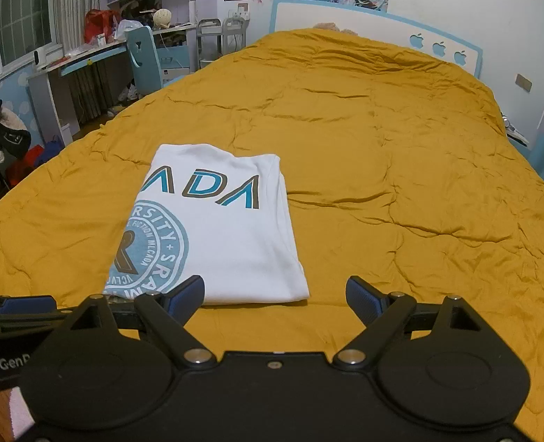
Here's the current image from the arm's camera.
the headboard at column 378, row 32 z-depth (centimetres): 131
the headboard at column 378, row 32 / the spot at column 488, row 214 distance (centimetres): 160
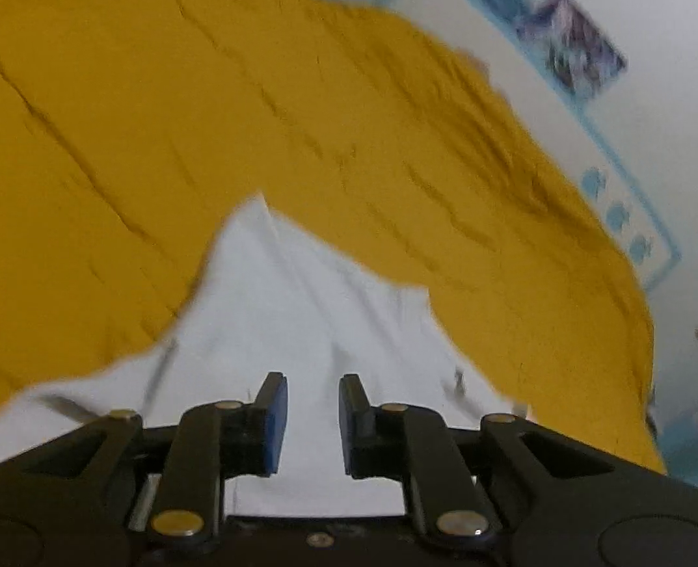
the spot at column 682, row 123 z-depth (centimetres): 144
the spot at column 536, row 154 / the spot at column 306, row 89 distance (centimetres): 98
